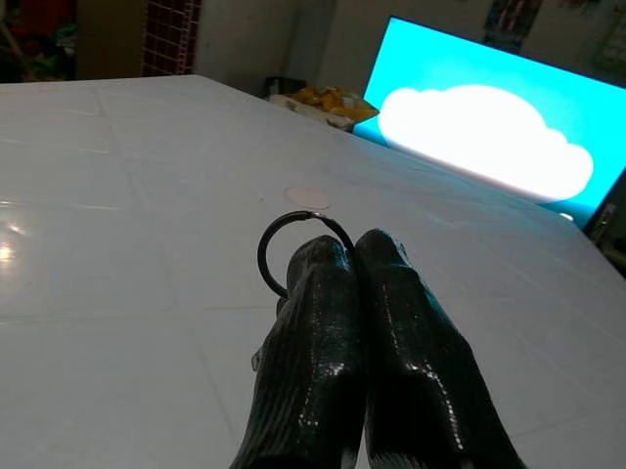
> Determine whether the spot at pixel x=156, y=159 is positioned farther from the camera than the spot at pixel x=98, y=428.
yes
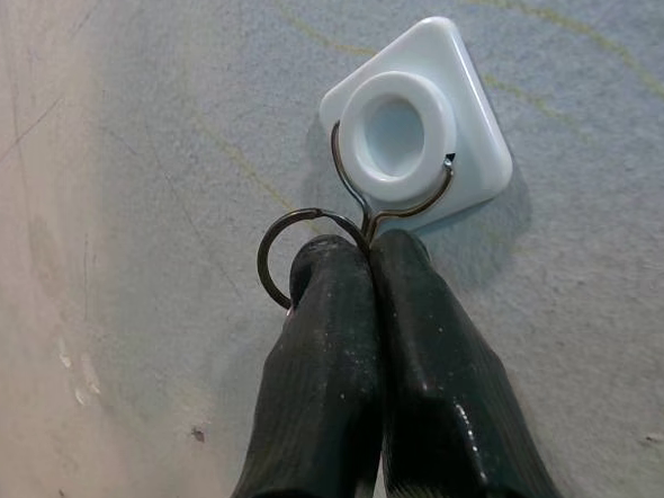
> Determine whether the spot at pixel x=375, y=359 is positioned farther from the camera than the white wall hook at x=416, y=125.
no
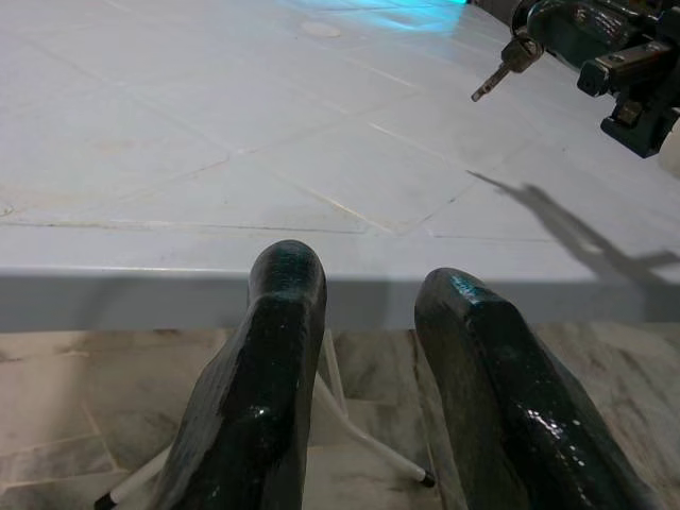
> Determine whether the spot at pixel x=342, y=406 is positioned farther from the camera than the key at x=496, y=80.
yes
